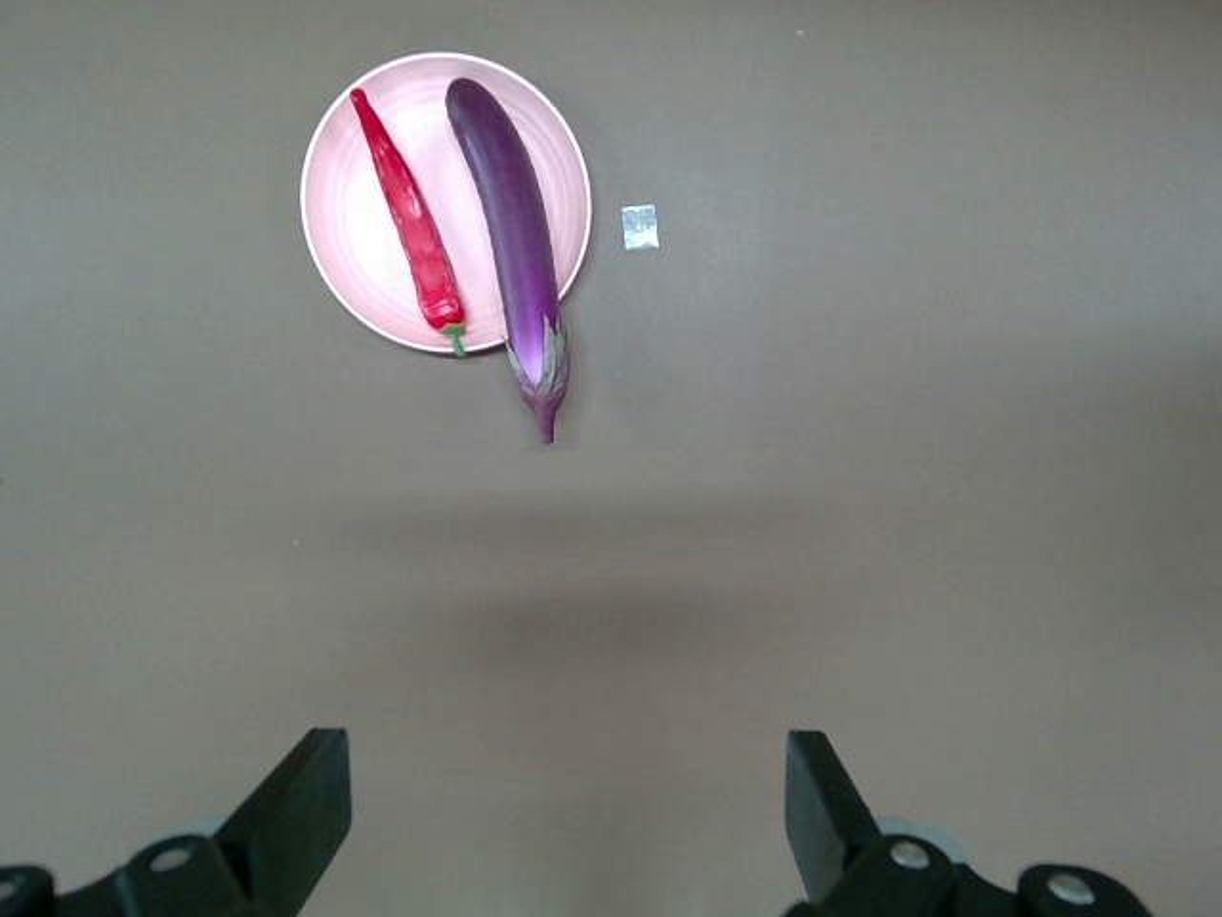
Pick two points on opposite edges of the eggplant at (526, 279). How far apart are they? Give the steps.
Real size ≈ 21.8 cm
Endpoints: (476, 82), (559, 410)
Apparent size = √((559 − 476)² + (410 − 82)²) = 338 px
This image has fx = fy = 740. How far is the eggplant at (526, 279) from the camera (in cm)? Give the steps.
Depth = focal length × real size ÷ apparent size = 740 × 21.8 ÷ 338 = 47.7 cm
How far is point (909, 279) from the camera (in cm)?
53.9
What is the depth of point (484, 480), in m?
0.557
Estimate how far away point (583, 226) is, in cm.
51.1
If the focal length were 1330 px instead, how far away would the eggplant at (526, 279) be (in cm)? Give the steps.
Depth = focal length × real size ÷ apparent size = 1330 × 21.8 ÷ 338 = 85.8 cm
